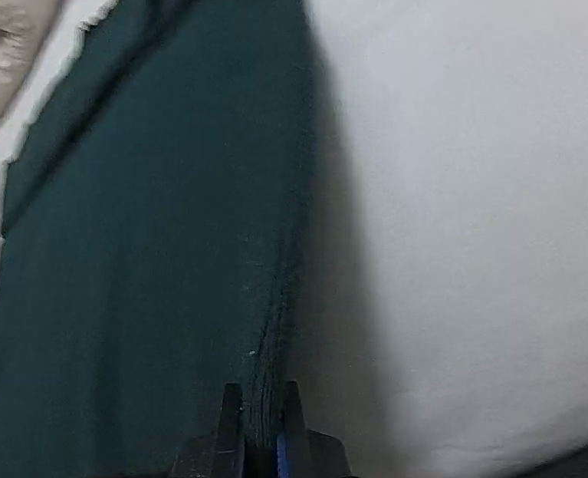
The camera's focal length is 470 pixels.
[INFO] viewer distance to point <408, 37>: 207 mm
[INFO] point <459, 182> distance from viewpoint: 167 mm
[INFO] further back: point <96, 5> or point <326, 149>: point <96, 5>
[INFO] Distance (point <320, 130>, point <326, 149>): 13 mm
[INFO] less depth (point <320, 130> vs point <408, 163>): point <408, 163>
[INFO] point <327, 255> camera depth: 195 mm
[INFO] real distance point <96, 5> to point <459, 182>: 728 mm
